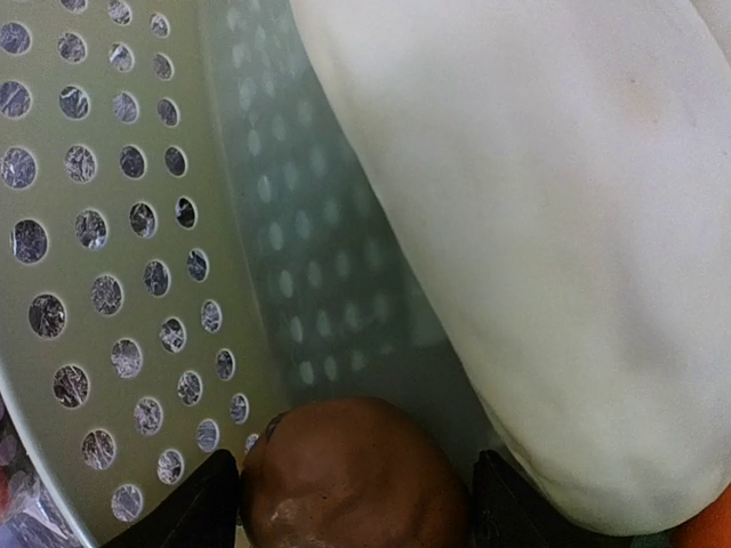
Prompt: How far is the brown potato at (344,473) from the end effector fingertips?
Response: 0.021 m

